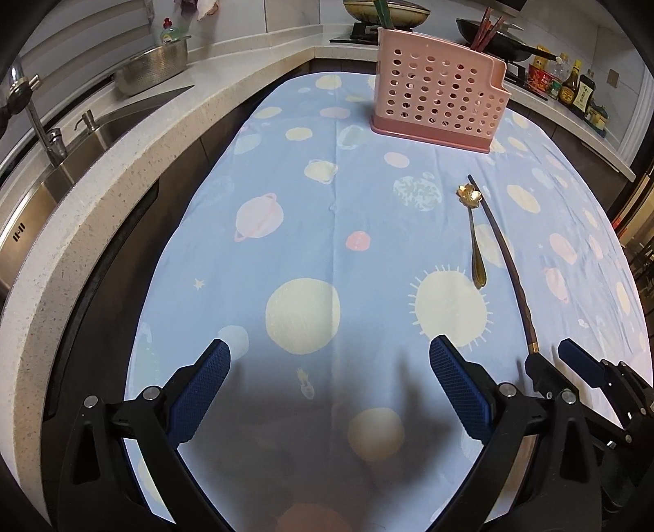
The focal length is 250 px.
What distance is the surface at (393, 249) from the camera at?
That's 192 mm.

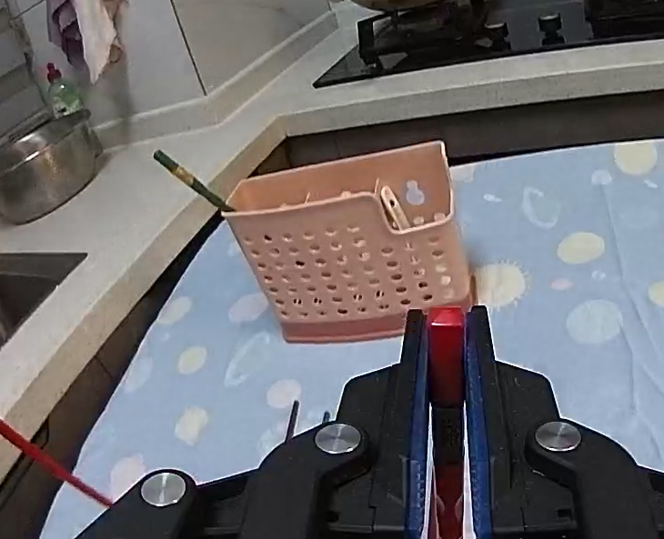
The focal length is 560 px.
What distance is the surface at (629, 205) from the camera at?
That's 512 mm.

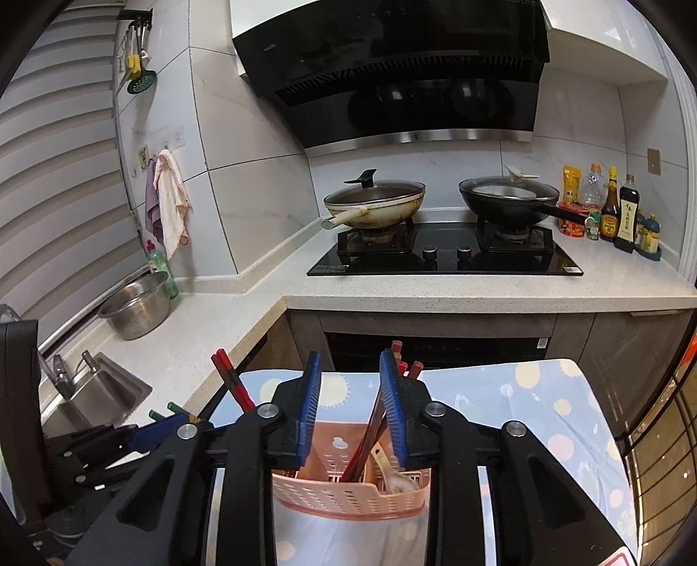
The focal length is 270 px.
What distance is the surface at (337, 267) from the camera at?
That's 738 mm.

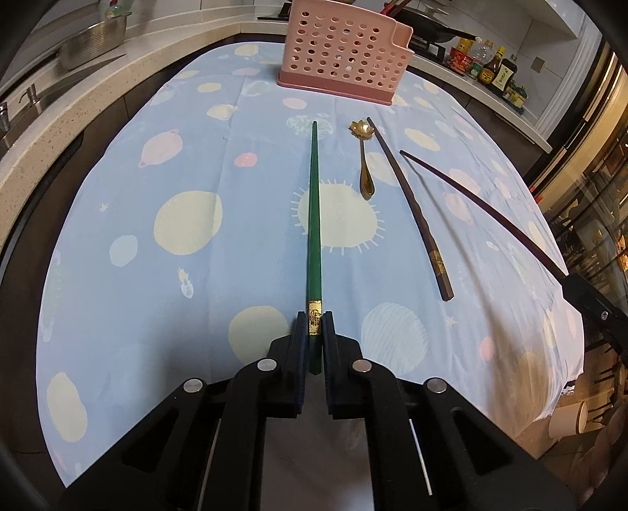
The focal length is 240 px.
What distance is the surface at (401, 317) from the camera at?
That's 143 mm.

